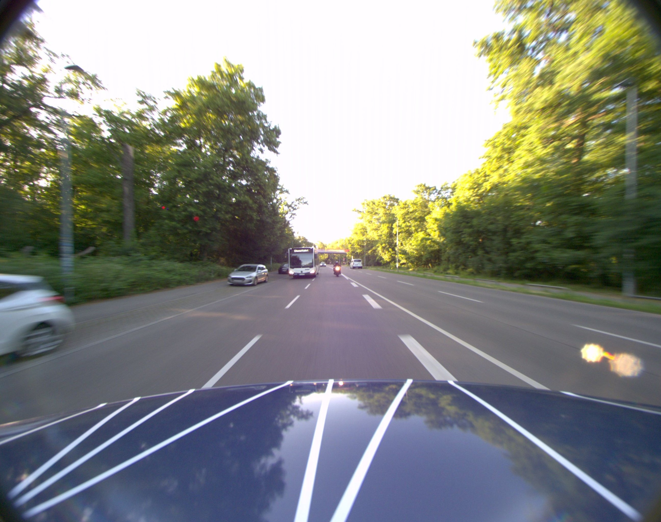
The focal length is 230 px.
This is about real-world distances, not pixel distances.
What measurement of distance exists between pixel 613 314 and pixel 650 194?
18.1 ft

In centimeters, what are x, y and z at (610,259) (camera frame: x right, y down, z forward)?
(1280, -19, 1065)

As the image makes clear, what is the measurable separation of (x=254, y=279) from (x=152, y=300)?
5.98 m

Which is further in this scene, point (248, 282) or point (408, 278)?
point (408, 278)

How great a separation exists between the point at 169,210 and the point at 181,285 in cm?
742

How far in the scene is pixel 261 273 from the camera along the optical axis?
17175 mm

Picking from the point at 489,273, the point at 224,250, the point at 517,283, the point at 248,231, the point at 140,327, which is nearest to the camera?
the point at 140,327

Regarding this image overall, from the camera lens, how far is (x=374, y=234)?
64635mm

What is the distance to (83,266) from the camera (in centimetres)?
1183

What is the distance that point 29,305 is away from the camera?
4033mm

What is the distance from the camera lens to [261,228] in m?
23.3

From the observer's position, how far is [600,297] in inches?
399

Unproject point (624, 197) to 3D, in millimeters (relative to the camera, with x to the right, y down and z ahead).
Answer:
(12268, -2758, 9726)

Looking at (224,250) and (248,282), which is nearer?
(248,282)

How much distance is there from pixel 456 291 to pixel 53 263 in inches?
705

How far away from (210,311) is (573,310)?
476 inches

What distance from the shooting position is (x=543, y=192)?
540 inches

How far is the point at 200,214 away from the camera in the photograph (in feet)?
58.1

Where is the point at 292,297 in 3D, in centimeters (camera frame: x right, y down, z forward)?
(-189, 162, 1114)

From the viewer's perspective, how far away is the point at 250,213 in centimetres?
1895

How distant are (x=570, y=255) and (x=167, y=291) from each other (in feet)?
69.9

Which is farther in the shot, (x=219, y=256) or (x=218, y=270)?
(x=219, y=256)

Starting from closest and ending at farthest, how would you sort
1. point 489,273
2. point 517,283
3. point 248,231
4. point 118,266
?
point 118,266 → point 517,283 → point 489,273 → point 248,231
